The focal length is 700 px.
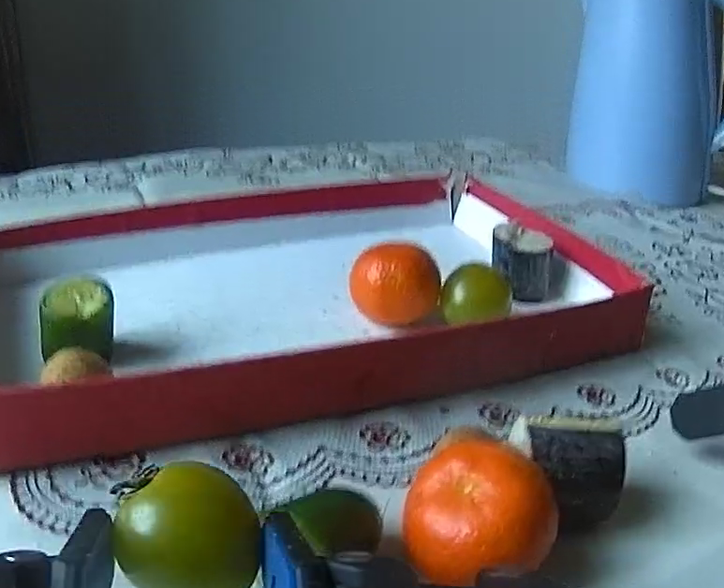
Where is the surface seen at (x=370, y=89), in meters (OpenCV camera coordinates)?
(0.026, -0.364, 1.218)

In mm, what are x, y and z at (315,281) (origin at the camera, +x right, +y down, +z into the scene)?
(-26, -7, 382)

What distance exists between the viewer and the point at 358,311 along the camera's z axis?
0.350 meters

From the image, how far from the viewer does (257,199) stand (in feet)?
1.371

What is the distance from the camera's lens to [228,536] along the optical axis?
129 millimetres

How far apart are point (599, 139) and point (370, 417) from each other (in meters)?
0.479

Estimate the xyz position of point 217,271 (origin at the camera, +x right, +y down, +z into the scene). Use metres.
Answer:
(-0.079, -0.012, 0.380)

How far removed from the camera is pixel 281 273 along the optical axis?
386 millimetres

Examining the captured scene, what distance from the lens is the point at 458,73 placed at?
46.82 inches

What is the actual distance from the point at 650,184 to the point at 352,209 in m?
0.339

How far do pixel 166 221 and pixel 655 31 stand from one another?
0.483 metres

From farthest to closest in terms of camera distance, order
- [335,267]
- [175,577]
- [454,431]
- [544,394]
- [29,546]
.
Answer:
[335,267]
[544,394]
[454,431]
[29,546]
[175,577]

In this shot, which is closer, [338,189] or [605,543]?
[605,543]

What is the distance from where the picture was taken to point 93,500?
20.9 cm

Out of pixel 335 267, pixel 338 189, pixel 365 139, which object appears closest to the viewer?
pixel 335 267

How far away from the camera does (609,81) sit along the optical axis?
61.8cm

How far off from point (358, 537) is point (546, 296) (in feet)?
0.770

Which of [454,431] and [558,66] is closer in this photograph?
[454,431]

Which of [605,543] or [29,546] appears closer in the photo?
[29,546]

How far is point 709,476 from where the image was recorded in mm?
245

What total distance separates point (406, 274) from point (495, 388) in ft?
0.219

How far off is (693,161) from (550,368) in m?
0.431

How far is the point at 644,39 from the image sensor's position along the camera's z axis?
58.9 cm
